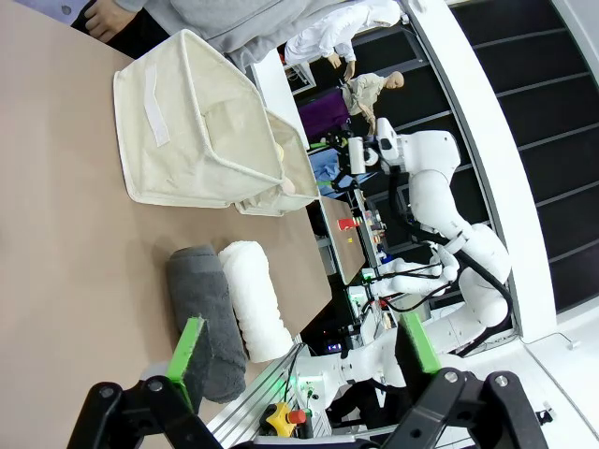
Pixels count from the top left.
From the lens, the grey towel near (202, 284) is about 0.41 m away.
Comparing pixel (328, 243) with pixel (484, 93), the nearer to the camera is pixel (328, 243).
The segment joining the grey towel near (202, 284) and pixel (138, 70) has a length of 0.32 m.
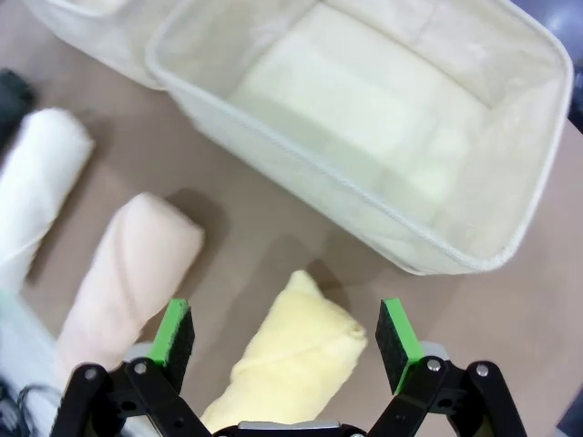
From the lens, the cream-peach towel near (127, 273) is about 0.24 m away.
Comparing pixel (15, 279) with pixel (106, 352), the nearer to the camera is pixel (106, 352).
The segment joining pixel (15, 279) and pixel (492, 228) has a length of 0.48 m.
